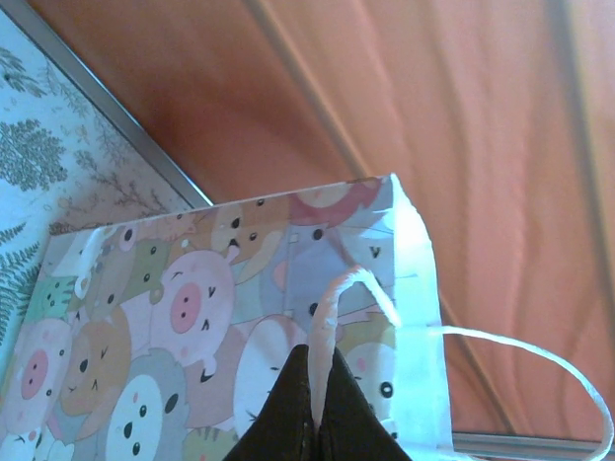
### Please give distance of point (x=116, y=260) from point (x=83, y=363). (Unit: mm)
65 millimeters

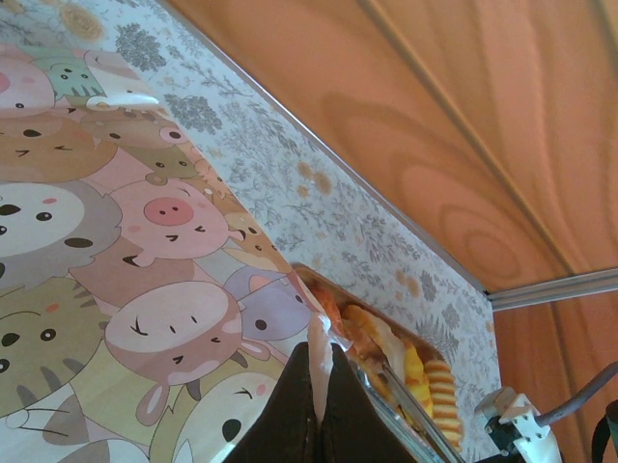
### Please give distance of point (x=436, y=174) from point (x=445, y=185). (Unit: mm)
36 millimeters

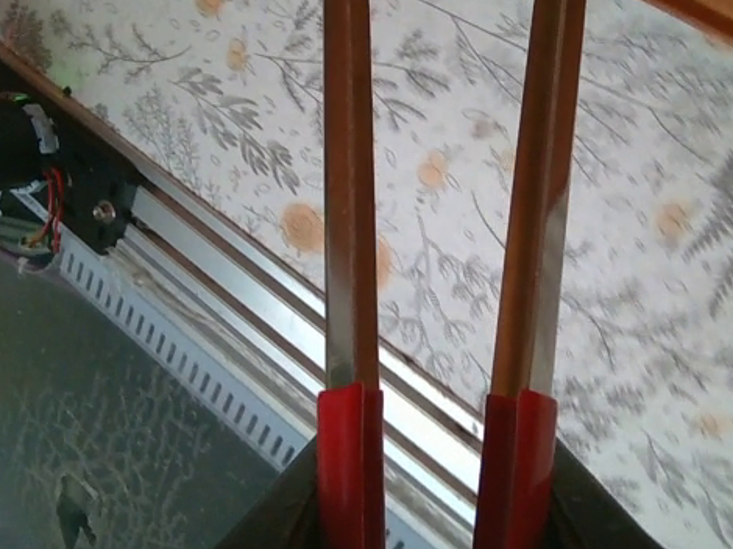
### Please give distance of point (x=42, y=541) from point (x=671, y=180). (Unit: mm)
607 millimeters

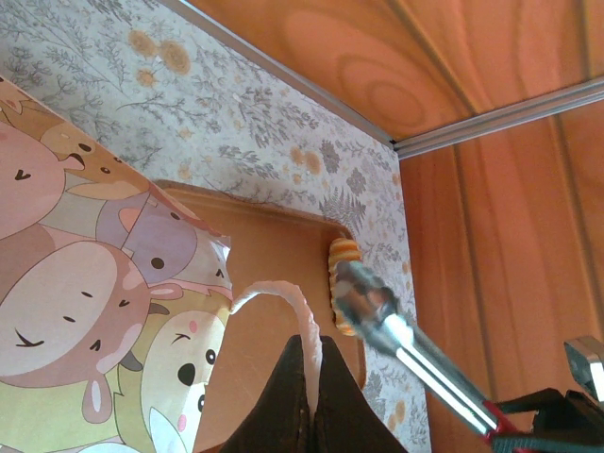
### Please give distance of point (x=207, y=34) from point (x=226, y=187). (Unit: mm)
202 millimeters

